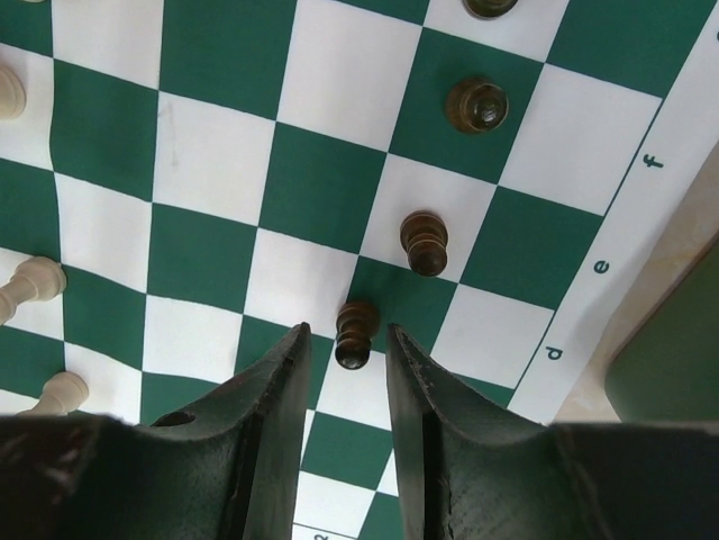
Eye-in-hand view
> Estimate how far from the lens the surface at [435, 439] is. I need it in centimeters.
About 6.6 cm.
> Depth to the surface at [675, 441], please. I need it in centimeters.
3.3 cm.
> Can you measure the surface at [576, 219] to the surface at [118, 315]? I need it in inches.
Best guess: 6.8 in.
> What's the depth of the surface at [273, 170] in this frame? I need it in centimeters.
I'd say 14.6 cm.
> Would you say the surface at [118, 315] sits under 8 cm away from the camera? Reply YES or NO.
NO
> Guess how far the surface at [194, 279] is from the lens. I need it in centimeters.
It's 16.5 cm away.
